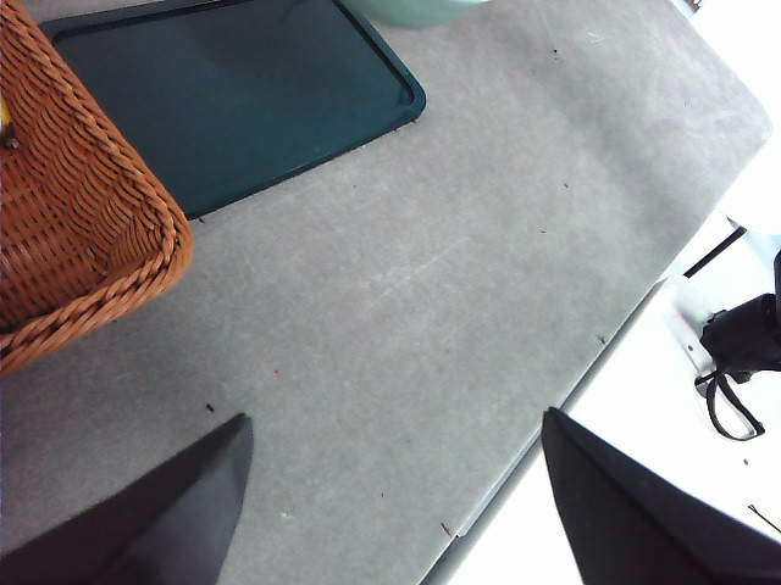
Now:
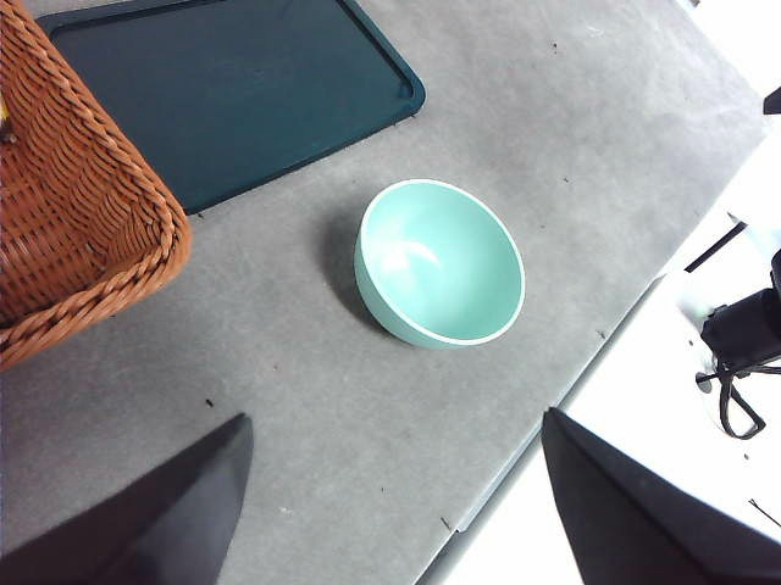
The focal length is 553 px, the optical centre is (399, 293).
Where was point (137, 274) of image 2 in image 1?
[138, 280]
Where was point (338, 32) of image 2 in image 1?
[339, 37]
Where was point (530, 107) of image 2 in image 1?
[530, 113]
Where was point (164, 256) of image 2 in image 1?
[165, 261]
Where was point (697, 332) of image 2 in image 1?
[696, 337]
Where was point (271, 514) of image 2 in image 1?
[271, 520]
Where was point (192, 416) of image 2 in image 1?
[192, 421]
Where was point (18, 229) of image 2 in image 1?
[20, 234]
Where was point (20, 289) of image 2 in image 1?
[21, 293]
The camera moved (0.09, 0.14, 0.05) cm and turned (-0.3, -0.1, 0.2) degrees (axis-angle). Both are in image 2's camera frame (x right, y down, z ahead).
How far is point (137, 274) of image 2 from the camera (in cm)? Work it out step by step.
Same point in image 1: (138, 280)
Lens distortion: small
Without the rotation = (138, 280) rotated by (0.3, 0.1, -0.2) degrees = (139, 278)
Shift in y = 278 - 274 = 4 px, too small to triangulate
Estimated depth ≈ 26.3 cm
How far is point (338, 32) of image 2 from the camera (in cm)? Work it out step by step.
Same point in image 1: (339, 37)
Lens distortion: small
Without the rotation = (339, 37) rotated by (0.3, 0.1, -0.2) degrees = (339, 34)
Shift in y = 34 - 32 = 2 px, too small to triangulate
Estimated depth ≈ 48.5 cm
